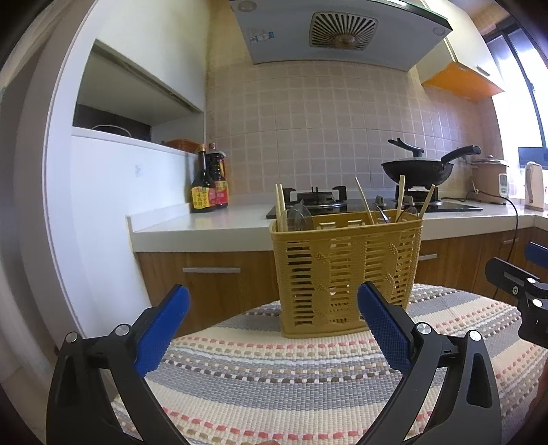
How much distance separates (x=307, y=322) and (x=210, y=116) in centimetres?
105.4

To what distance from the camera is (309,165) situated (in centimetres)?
96.4

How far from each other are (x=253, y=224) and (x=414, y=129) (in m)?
1.05

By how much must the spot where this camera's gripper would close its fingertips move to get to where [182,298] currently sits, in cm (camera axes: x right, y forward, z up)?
(-4.9, -2.9, -0.4)

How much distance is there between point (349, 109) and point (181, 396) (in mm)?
1164

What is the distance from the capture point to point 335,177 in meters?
0.96

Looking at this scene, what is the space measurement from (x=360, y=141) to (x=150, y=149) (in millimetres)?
909

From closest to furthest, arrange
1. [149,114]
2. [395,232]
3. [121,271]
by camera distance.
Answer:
1. [395,232]
2. [121,271]
3. [149,114]

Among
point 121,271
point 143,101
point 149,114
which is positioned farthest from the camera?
point 149,114

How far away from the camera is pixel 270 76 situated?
88.3 cm

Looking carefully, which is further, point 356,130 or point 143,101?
point 356,130

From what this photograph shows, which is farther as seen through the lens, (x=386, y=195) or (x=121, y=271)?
(x=386, y=195)

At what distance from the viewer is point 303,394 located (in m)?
0.16

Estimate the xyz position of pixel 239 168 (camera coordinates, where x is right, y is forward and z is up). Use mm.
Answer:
(-167, 992, 284)

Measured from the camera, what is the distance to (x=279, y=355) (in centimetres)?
22.0

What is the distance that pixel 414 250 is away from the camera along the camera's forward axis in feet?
0.70

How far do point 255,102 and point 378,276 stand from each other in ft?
3.28

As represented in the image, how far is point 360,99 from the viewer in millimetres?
870

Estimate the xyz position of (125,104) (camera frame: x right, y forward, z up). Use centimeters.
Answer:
(-62.6, 61.1, 51.6)

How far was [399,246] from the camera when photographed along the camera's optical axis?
21.2 centimetres

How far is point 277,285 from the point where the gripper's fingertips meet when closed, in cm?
33.5

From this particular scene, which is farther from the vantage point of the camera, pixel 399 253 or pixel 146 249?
pixel 146 249

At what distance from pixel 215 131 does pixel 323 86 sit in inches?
23.39

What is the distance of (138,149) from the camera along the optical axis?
0.48 m

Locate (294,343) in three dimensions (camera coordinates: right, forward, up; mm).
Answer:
(27, 238, -149)

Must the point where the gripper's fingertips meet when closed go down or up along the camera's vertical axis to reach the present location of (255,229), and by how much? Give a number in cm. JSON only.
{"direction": "up", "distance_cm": 3.0}

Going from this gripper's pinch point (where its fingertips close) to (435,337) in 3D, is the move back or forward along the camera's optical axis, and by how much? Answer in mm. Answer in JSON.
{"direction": "back", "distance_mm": 76}
